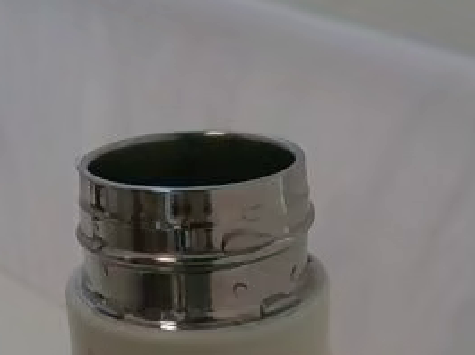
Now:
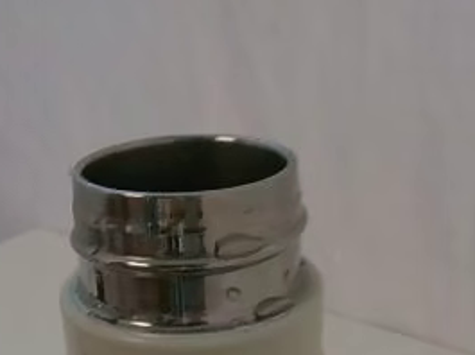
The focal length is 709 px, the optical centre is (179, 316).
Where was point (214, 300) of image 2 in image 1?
moved
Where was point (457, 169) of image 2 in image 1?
hidden
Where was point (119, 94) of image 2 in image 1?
[0, 107]
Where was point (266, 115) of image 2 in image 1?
hidden
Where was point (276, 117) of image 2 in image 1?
hidden
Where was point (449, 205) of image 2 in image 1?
hidden
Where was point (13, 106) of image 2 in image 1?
out of view
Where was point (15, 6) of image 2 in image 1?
out of view
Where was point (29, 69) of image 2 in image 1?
out of view
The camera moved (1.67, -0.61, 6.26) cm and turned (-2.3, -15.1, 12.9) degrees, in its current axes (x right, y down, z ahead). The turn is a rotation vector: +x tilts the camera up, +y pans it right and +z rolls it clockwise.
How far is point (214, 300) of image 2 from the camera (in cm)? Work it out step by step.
In image 1: it moved, so can't triangulate
Depth by eye ≈ 11.2 cm
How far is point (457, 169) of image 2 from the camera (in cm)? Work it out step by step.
In image 1: hidden, so can't triangulate
Depth by eye ≈ 43.2 cm
